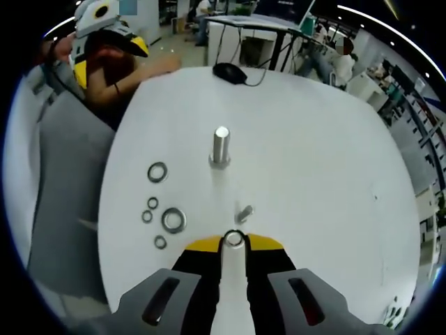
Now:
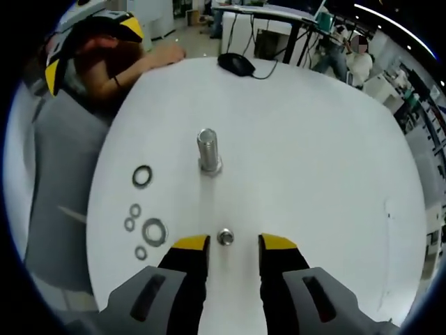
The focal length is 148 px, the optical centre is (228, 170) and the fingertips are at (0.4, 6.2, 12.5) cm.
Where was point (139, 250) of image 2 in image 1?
[159, 239]
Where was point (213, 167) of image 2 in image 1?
[224, 159]
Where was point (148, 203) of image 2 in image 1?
[165, 195]
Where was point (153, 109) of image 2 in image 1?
[159, 113]
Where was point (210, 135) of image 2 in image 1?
[225, 131]
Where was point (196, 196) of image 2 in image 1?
[208, 187]
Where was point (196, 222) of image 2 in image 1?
[211, 208]
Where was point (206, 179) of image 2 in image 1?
[217, 172]
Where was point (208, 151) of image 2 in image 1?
[222, 144]
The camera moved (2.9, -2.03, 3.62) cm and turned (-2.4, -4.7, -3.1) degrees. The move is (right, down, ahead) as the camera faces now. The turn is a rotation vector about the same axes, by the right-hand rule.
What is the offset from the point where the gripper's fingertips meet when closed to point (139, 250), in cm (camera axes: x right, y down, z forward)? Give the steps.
Same point in image 1: (159, 239)
Lens distortion: too large to triangulate
Estimated depth ≈ 14.4 cm
Right of the camera ≈ -11.4 cm
Down from the camera ≈ 10.3 cm
Offset = (right, down, depth) − fingertips = (-11.4, 10.3, 14.4) − (0.4, 6.2, 12.5) = (-11.8, 4.1, 1.9) cm
Is that point where the fingertips would close? no
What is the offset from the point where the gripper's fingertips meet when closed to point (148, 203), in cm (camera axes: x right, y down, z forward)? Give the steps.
Same point in image 1: (165, 195)
Lens distortion: too large to triangulate
Estimated depth ≈ 17.2 cm
Right of the camera ≈ -10.6 cm
Down from the camera ≈ 4.4 cm
Offset = (right, down, depth) − fingertips = (-10.6, 4.4, 17.2) − (0.4, 6.2, 12.5) = (-11.0, -1.8, 4.7) cm
Is that point where the fingertips would close? no
